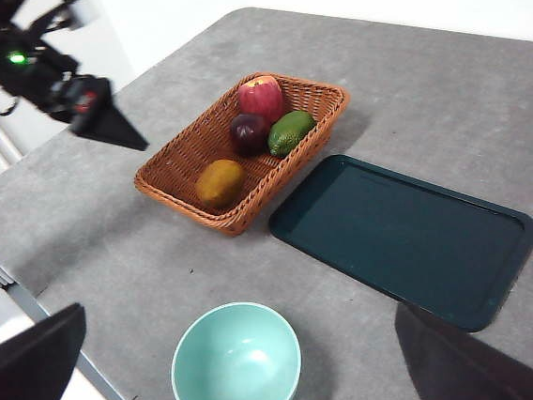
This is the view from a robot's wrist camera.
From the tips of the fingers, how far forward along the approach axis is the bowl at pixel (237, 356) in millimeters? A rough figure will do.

Still 242 mm.

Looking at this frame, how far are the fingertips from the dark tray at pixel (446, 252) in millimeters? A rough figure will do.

404 mm, roughly.

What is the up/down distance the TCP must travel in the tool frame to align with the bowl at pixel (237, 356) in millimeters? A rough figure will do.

Roughly 216 mm down.

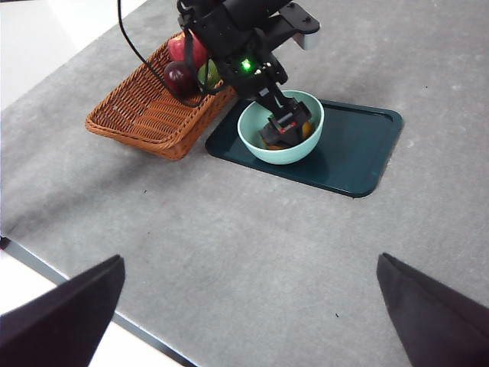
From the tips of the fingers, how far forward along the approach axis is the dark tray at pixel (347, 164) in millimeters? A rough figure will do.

Still 340 mm.

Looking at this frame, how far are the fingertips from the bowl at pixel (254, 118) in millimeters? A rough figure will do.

395 mm, roughly.

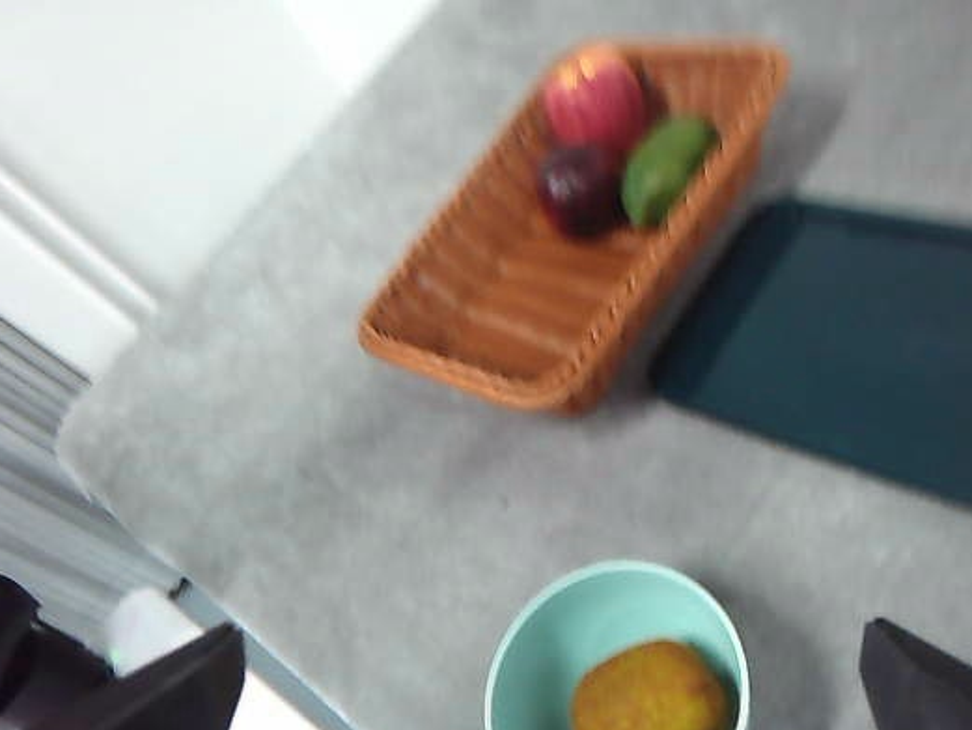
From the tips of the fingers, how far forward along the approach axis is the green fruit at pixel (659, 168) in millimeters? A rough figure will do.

Still 437 mm.

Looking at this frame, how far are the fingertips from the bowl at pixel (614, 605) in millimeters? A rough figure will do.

280 mm, roughly.

